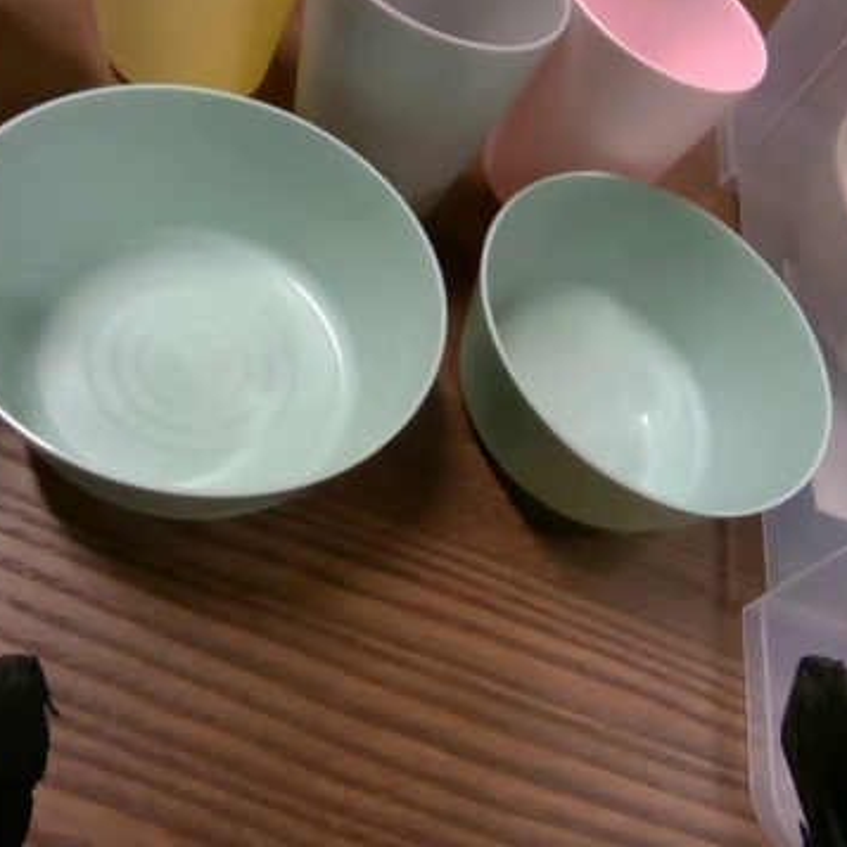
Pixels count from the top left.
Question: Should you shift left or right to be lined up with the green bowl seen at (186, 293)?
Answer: left

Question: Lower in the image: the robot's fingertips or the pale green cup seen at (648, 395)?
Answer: the robot's fingertips

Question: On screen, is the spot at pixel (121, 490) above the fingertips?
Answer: yes

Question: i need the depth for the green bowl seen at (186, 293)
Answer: roughly 226 mm

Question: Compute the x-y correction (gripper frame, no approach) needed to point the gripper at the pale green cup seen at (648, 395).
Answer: right 80 mm; down 39 mm

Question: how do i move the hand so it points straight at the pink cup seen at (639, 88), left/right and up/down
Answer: right 66 mm; up 60 mm

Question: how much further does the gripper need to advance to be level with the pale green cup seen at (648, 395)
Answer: roughly 177 mm

